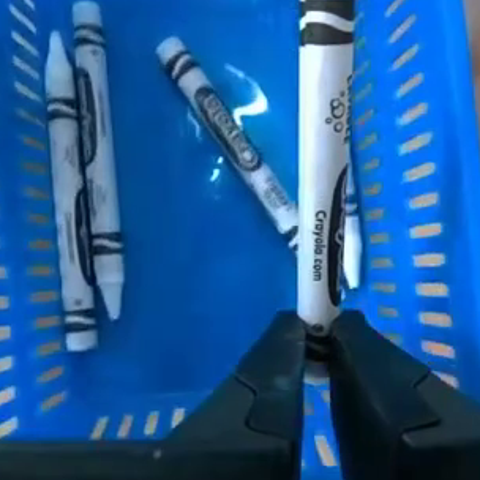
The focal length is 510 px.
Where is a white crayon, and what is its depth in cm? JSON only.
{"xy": [62, 103], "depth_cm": 14.8}
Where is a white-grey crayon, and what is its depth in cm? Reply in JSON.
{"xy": [90, 41], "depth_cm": 15.1}
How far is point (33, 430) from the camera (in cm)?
12.2
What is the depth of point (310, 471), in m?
0.112
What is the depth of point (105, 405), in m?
0.148
